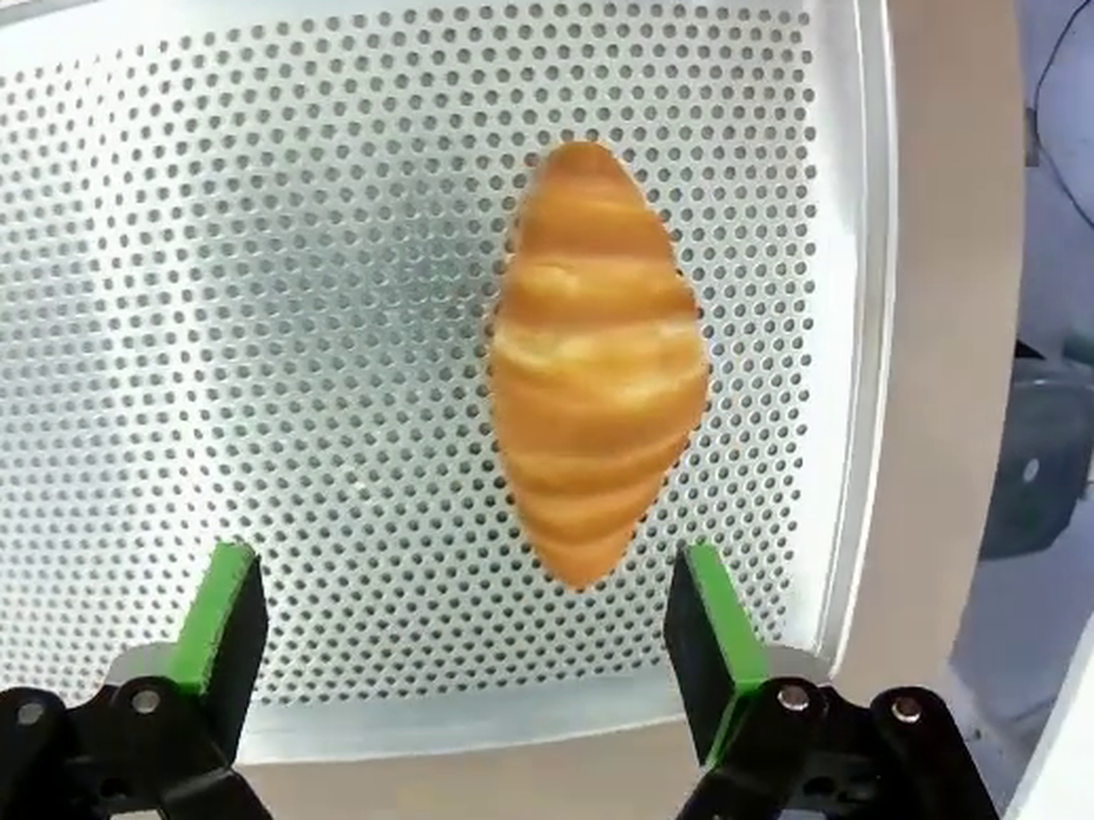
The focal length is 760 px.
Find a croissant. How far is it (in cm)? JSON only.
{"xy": [596, 360], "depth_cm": 21.4}
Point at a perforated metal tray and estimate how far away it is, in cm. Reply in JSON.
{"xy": [108, 254], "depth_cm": 24.0}
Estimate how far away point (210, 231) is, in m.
0.242
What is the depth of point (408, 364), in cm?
25.7
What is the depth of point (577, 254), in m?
0.217
